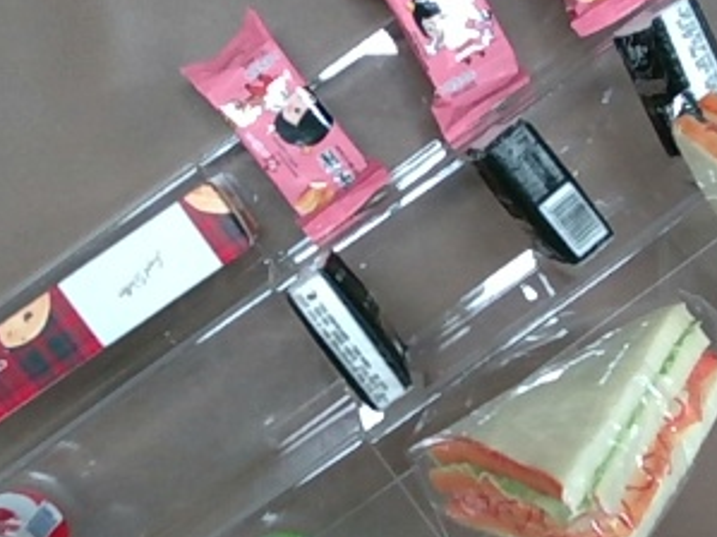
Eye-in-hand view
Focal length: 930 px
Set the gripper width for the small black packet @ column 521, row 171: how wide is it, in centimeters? 3.3
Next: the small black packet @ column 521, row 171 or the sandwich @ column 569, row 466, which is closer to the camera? sandwich
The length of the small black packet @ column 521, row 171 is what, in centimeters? 7.1
